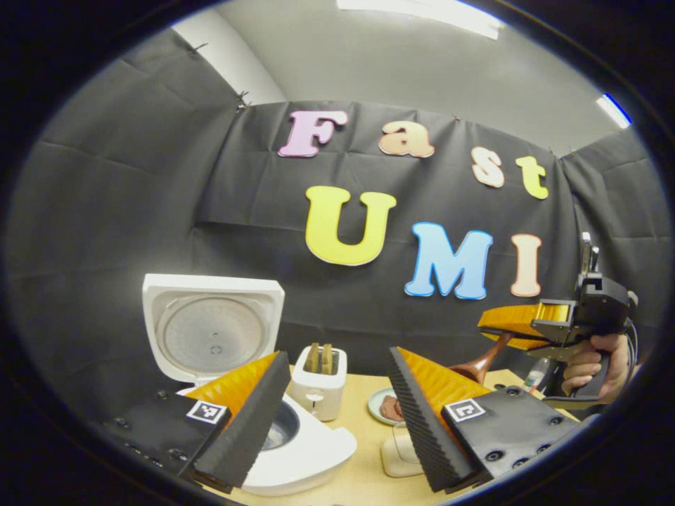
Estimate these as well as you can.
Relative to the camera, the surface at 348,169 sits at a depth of 90.1 centimeters.
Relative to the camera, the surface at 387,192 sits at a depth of 87.1 centimeters.
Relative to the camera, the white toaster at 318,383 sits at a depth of 44.9 centimeters.
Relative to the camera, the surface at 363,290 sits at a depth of 84.0 centimeters.
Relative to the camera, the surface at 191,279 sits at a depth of 30.1 centimeters.
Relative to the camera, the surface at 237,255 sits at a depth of 87.9 centimeters.
